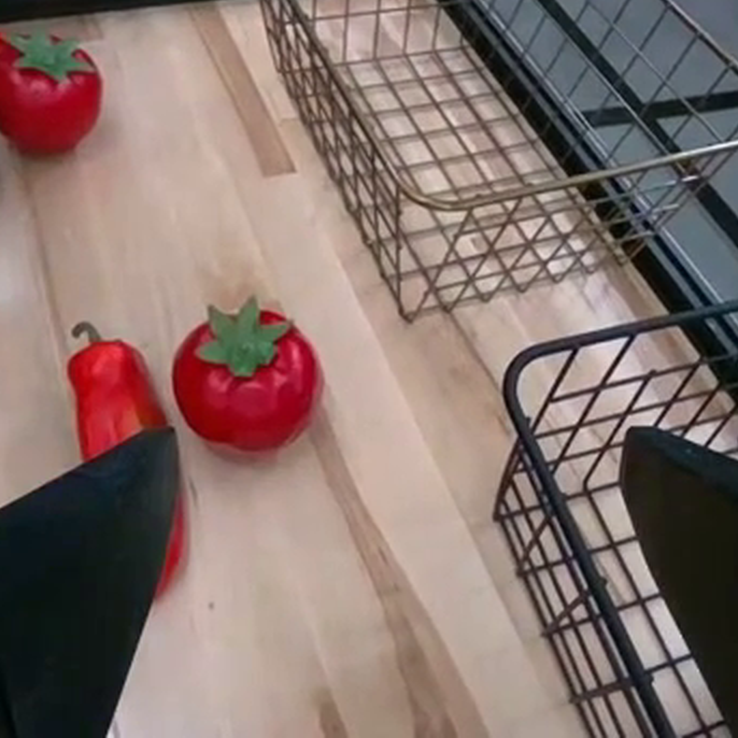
Query: Does steering the gripper right carry it away from the red tomato at pixel [41, 80]?
[A] Yes
[B] No
Result: A
Query: Does forward motion of 22 inches put the gripper's fingertips on the near side of the point level with the red tomato at pixel [41, 80]?
[A] Yes
[B] No
Result: B
Query: Does the pepper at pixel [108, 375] appear to the left of the jaws?
[A] Yes
[B] No
Result: A
Query: Does a 20 inches forward stroke of the gripper carry the fingertips past the pepper?
[A] No
[B] Yes
Result: B
